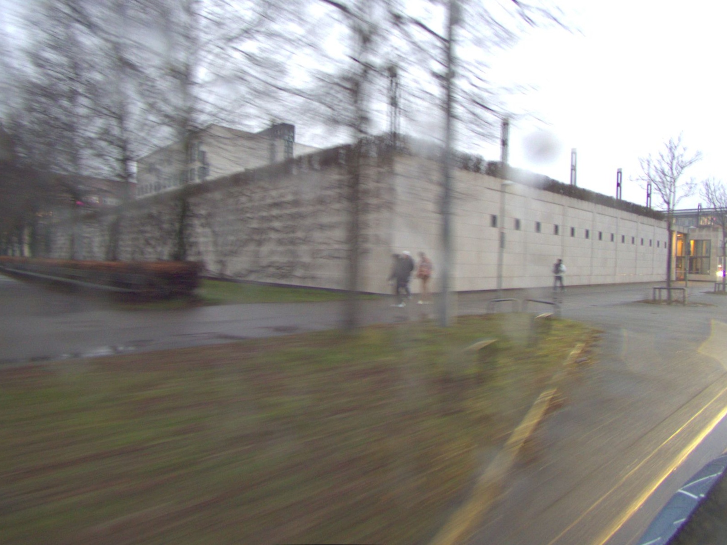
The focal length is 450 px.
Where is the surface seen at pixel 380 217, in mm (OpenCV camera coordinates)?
(645, -2129, 18188)

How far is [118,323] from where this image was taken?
8650 mm

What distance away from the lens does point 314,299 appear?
14592 millimetres

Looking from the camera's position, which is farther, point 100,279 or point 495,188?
point 495,188

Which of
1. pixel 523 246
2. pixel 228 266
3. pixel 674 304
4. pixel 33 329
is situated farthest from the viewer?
pixel 228 266

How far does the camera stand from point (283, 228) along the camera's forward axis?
23.1m

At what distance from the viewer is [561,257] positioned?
28161mm

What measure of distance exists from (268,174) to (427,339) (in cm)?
1952

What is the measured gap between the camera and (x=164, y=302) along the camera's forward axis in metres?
11.6

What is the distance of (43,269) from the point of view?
21759mm

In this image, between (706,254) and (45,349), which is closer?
(45,349)

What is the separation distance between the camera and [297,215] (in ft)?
72.7

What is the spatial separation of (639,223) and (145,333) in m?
40.2

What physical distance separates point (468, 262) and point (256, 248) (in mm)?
11514

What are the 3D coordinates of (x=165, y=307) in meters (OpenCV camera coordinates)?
(-5.05, 0.87, 11.19)

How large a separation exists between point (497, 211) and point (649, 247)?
24844 mm

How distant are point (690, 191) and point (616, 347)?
16.4 metres

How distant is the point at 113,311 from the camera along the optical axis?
10.0 meters

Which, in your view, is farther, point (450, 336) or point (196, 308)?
point (196, 308)

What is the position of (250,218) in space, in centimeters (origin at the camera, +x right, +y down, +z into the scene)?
(-648, -300, 2539)

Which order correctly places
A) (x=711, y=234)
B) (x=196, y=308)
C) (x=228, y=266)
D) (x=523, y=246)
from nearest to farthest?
(x=196, y=308) < (x=523, y=246) < (x=228, y=266) < (x=711, y=234)

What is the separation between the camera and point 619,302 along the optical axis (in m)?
18.1

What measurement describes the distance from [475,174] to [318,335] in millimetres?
15816
